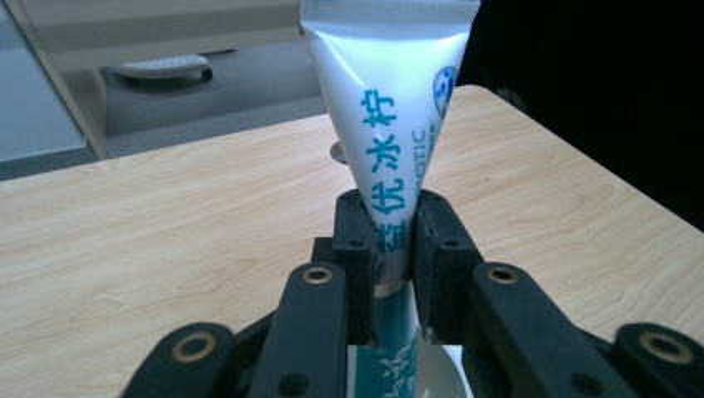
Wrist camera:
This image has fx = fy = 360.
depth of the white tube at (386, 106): 81mm
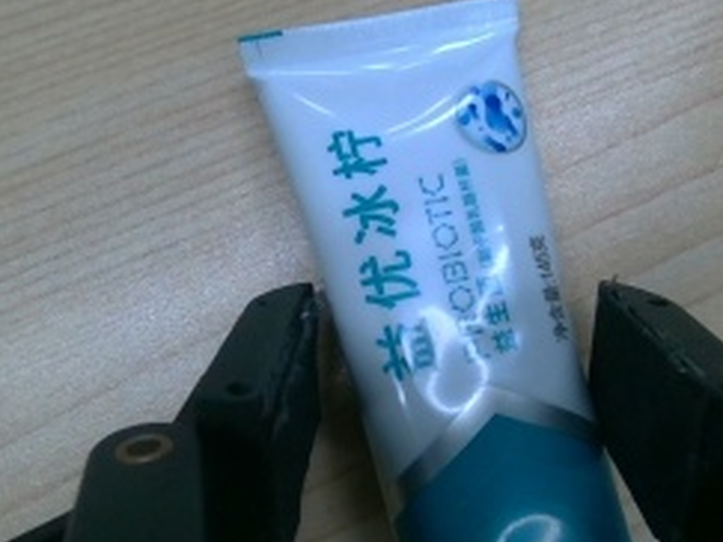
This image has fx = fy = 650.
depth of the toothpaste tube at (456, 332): 93mm
